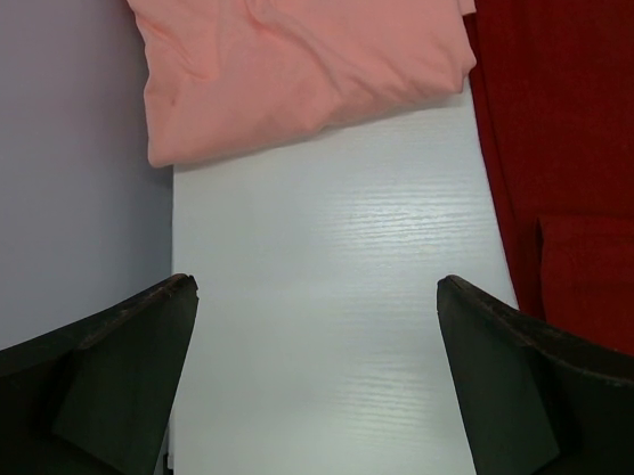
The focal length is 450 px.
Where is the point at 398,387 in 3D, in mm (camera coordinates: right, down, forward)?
(55, 102, 301)

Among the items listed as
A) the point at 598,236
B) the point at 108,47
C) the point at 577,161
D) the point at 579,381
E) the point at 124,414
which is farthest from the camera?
the point at 108,47

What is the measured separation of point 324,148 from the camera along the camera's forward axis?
1.066ft

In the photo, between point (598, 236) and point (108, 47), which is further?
point (108, 47)

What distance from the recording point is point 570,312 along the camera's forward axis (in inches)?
10.27

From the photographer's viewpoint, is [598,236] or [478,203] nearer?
[598,236]

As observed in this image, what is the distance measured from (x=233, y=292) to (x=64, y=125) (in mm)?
159

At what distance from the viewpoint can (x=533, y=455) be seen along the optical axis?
0.255 feet

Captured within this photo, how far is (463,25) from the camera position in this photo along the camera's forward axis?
0.901 feet

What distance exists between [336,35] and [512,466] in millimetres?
270

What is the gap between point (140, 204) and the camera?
0.358 meters

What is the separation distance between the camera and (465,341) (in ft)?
0.380

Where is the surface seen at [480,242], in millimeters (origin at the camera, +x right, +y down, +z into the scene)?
(109, 3, 292)

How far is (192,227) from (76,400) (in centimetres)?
27.4

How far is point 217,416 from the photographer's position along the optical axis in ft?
1.101

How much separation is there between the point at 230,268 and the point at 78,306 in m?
0.105

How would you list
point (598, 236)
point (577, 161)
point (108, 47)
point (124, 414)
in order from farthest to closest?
point (108, 47)
point (577, 161)
point (598, 236)
point (124, 414)

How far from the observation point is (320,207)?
0.323 m

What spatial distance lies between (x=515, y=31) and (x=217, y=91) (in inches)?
8.16

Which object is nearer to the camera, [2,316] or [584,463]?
[584,463]

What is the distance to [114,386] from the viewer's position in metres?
0.098

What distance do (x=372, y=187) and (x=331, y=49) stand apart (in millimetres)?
96

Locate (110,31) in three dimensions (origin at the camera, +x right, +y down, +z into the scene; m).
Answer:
(-0.153, -0.153, 0.330)
